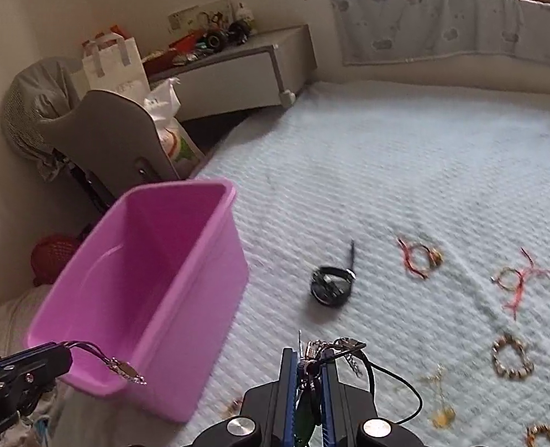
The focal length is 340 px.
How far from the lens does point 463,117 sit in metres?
0.901

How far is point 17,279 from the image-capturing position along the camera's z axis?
1096 mm

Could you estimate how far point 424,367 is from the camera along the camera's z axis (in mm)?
403

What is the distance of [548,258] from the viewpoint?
472mm

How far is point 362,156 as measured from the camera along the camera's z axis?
83.5 centimetres

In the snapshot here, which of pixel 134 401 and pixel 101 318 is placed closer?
pixel 134 401

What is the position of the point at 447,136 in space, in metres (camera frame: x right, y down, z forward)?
(0.463, -0.259, 0.834)

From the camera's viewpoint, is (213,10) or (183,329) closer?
(183,329)

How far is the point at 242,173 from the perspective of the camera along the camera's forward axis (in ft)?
2.923

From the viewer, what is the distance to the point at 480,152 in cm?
75.2

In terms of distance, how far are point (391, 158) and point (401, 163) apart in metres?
0.034

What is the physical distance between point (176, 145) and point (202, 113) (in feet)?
0.616

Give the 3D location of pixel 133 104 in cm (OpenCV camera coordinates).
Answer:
(-36.1, -31.5, 78.4)

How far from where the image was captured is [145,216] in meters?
0.617

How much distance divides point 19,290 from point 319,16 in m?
1.617

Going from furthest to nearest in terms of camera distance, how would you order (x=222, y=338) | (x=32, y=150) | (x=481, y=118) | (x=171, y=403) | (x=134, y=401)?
(x=32, y=150), (x=481, y=118), (x=222, y=338), (x=171, y=403), (x=134, y=401)

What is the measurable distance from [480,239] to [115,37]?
1133mm
